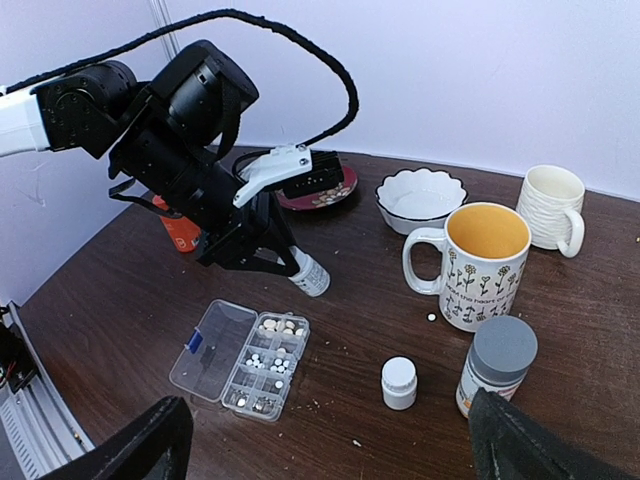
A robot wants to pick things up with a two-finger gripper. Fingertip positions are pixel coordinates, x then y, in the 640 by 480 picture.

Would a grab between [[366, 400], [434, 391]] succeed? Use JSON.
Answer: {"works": true}

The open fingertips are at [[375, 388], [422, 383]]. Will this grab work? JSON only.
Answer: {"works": true}

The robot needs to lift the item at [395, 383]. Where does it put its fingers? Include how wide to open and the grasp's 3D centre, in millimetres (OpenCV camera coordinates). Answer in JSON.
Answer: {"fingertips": [[372, 387], [426, 385]], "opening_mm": 51, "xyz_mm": [70, 139, 293]}

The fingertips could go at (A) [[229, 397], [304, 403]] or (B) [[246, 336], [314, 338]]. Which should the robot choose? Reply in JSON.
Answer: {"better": "B", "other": "finger_hits_object"}

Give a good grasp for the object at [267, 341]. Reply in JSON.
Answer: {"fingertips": [[276, 373], [304, 313]]}

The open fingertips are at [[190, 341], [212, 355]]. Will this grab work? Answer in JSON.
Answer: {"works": true}

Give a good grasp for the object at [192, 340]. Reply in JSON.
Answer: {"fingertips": [[182, 369], [218, 328]]}

